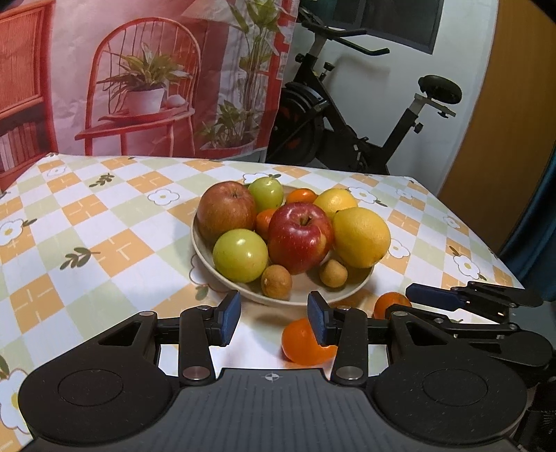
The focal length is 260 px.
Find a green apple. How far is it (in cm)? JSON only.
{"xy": [240, 253], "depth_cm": 20.8}
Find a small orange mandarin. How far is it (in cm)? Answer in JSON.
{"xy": [300, 346], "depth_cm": 16.8}
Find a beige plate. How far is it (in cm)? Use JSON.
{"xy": [308, 281], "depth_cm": 24.9}
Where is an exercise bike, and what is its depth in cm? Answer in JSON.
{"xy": [300, 137], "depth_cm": 131.6}
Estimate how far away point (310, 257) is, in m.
0.22
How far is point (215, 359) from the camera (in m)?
0.17
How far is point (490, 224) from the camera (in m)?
0.65
